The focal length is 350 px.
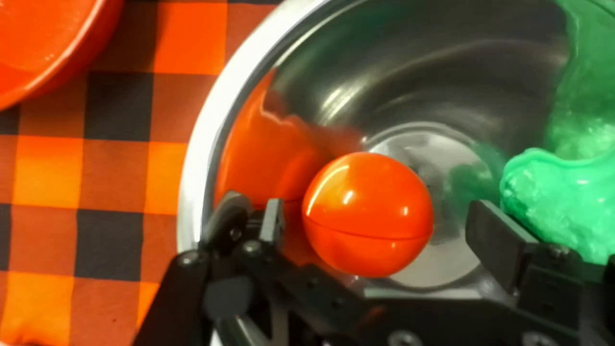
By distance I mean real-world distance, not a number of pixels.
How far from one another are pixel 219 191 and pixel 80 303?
134 mm

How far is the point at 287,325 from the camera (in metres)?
0.10

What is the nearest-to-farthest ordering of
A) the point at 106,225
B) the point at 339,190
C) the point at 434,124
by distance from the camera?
1. the point at 339,190
2. the point at 434,124
3. the point at 106,225

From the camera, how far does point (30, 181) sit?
20.6 centimetres

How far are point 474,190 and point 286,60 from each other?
0.381 ft

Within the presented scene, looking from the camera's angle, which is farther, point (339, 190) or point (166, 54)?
point (166, 54)

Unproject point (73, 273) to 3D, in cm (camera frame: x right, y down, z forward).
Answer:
(-13.4, 5.7, 20.2)

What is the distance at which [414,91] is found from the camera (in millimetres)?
172

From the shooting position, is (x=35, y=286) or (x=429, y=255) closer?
(x=429, y=255)

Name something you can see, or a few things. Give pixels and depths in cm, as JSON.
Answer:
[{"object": "tomato", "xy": [367, 216], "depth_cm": 14.7}]

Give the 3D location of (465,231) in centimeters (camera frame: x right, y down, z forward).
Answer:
(7.5, 2.7, 16.7)

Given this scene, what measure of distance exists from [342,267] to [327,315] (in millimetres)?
77

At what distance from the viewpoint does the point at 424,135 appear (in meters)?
0.18

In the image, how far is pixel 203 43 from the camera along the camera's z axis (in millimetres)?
198

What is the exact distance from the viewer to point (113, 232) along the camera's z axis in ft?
0.66

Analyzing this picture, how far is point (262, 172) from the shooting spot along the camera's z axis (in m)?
0.15

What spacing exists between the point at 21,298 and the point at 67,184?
0.236 feet

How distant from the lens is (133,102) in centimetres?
20.1
